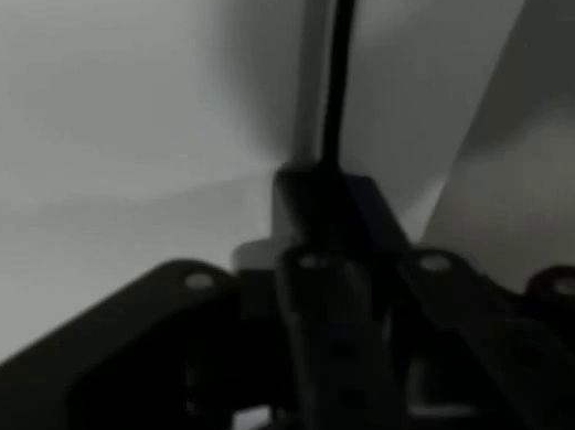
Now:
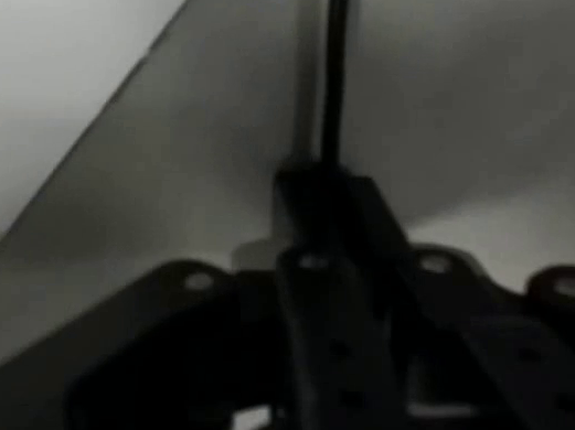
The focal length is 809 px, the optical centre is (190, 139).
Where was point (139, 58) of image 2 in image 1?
[445, 177]
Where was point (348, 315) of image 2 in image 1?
on the gripper
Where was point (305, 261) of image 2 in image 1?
on the gripper
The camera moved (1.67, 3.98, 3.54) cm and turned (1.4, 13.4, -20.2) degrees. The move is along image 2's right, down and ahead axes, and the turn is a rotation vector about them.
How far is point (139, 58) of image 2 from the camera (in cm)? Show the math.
Match in image 1: (445, 177)
Lens distortion: small
Without the rotation = (445, 177) rotated by (-1.4, -13.4, 20.2) degrees = (221, 245)
Parallax in y = 245 − 58 = 187 px
Pixels from centre = 245 − 139 = 106 px
Depth = (focal length × move down − pixels from centre × move ahead) / parallax = (809 × 3.98 − 106 × 3.54) / 187 = (3219.82 − 375.24) / 187 = 2844.58 / 187 = 15.2 cm
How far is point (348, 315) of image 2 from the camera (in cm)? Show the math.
Match in image 1: it moves with the camera, so can't triangulate
Depth ≈ 10.7 cm
